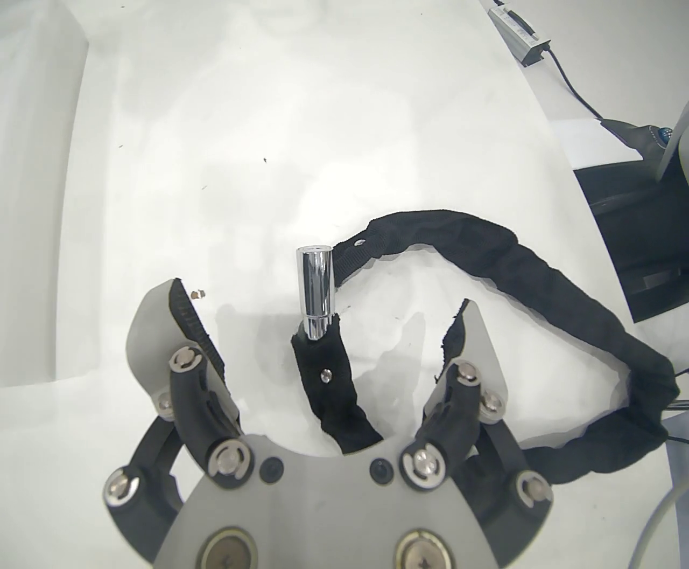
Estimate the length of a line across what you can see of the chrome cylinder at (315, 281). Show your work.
Physical size: about 4.7 cm
Opposite edges: (314, 245), (319, 338)
Size in the image = sqrt((319 - 314)^2 + (338 - 245)^2) = 93 px
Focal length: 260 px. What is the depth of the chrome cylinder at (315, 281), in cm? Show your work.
Distance = focal length * physical size / size in the image = 260 * 4.7 / 93 = 13.1 cm
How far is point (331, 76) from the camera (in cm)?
20.0
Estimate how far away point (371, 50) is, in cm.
20.7
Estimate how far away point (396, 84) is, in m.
0.20
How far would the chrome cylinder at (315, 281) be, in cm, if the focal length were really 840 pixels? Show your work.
Distance = focal length * physical size / size in the image = 840 * 4.7 / 93 = 42.5 cm
